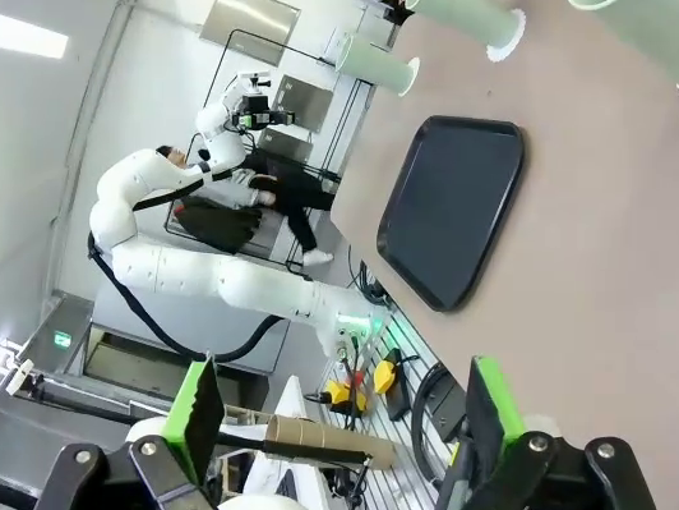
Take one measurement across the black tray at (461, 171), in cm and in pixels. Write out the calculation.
Physical size ≈ 26.5 cm
Edge pixels: (415, 289), (481, 121)
Size in pixels = √((481 − 415)² + (289 − 121)²) = 180 px
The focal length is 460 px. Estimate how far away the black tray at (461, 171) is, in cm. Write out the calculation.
Distance from the camera = focal length × physical size ÷ size in pixels = 460 × 26.5 ÷ 180 = 67.7 cm
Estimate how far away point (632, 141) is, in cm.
36.3
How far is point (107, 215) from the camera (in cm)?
96.7
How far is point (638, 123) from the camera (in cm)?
35.9
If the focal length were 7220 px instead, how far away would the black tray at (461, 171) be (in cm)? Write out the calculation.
Distance from the camera = focal length × physical size ÷ size in pixels = 7220 × 26.5 ÷ 180 = 1062.9 cm
